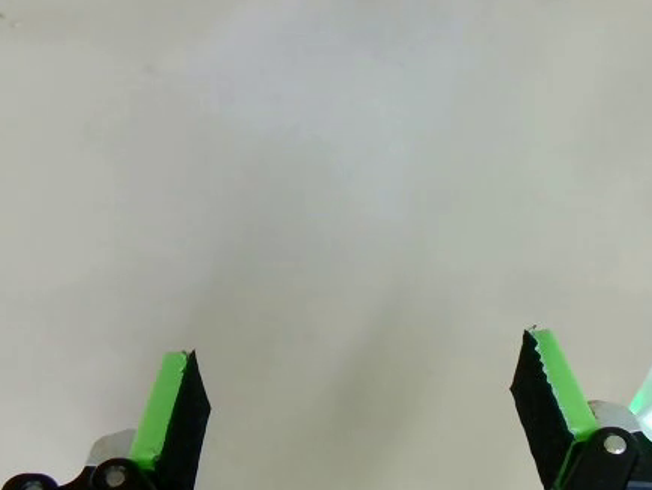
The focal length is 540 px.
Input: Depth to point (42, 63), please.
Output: 24.0 centimeters
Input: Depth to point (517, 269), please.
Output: 28.2 centimeters
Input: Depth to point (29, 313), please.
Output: 25.6 centimeters
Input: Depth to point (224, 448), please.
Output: 27.7 centimeters
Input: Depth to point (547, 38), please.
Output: 26.7 centimeters
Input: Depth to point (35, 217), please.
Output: 25.0 centimeters
